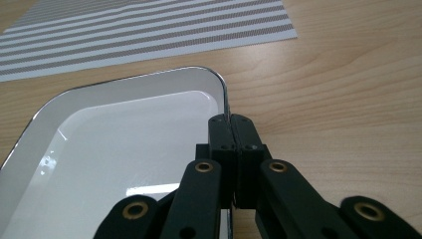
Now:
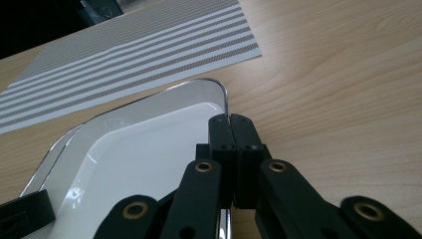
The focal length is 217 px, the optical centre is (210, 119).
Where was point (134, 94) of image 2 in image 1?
[152, 59]
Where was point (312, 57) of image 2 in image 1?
[351, 47]
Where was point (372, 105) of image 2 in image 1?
[418, 105]
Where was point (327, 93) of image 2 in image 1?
[368, 87]
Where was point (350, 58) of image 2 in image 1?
[394, 54]
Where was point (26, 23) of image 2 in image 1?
out of view
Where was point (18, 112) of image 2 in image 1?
[16, 61]
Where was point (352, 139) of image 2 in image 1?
[395, 138]
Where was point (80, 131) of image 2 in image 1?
[93, 91]
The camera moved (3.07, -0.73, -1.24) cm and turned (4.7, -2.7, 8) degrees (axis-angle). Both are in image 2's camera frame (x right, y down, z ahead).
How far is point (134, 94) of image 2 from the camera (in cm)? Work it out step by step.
Match in image 1: (152, 59)
Lens distortion: small
Corrected for the turn = (152, 59) rotated by (-4.7, 2.7, -8) degrees = (157, 86)
Shift in x = 157 - 134 = 23 px
Pixels from centre = 157 - 210 = -53 px
Depth = (focal length · move right - pixels from centre · move ahead) / shift = (217 · 3.07 - (-53) · (-1.24)) / 23 = (666.19 - 65.72) / 23 = 600.47 / 23 = 26.1 cm
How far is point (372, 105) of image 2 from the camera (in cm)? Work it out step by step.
Match in image 1: (418, 105)
Lens distortion: small
Corrected for the turn = (418, 105) rotated by (-4.7, 2.7, -8) degrees = (434, 92)
Shift in x = 434 - 372 = 62 px
Pixels from centre = 434 - 210 = 224 px
Depth = (focal length · move right - pixels from centre · move ahead) / shift = (217 · 3.07 - 224 · (-1.24)) / 62 = (666.19 - (-277.76)) / 62 = 943.95 / 62 = 15.2 cm
